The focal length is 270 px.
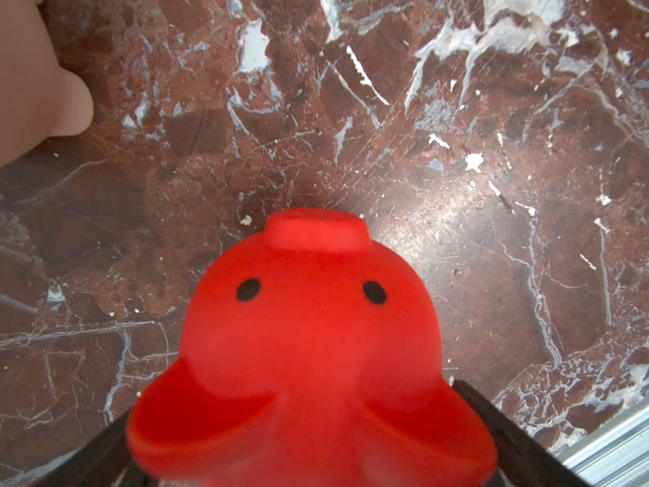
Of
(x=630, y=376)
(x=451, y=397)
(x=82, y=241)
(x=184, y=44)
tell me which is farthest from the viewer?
(x=630, y=376)

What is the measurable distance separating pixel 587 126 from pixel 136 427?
0.22 m

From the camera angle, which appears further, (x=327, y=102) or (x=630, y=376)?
(x=630, y=376)

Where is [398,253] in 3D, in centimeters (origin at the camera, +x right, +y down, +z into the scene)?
(4.4, 0.6, 16.5)

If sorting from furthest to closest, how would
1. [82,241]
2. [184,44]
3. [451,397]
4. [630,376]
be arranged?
[630,376] > [82,241] > [184,44] > [451,397]

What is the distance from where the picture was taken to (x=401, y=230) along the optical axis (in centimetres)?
16.0

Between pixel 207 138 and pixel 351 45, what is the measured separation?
0.08 m

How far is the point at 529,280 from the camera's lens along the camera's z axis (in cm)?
17.6

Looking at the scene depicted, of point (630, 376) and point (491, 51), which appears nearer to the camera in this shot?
point (491, 51)

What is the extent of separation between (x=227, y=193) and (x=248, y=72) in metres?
0.06

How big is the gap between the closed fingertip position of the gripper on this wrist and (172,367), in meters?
0.05

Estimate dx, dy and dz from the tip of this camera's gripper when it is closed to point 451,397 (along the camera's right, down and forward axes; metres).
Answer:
(0.040, -0.011, -0.019)

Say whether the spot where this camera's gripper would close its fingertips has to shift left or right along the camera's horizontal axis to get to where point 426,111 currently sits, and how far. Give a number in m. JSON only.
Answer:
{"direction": "right", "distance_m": 0.057}

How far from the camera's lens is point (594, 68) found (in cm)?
14.4

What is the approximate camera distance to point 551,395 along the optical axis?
0.671ft

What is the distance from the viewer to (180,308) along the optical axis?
0.535ft

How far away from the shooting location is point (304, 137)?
0.14 metres

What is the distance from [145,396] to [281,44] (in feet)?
0.47

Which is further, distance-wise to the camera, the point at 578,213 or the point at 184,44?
the point at 578,213

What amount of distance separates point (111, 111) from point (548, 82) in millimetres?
220

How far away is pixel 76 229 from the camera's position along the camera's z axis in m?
0.14

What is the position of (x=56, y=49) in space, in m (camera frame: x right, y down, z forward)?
(-0.126, -0.085, 0.121)

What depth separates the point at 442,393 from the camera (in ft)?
0.25

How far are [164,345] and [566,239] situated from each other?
254 mm

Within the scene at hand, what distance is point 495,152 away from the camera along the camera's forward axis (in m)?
0.15

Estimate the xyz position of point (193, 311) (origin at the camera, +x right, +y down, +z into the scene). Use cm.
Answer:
(-4.0, 1.9, 8.2)

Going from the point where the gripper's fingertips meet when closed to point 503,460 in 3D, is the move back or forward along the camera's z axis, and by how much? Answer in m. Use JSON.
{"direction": "back", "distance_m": 0.026}
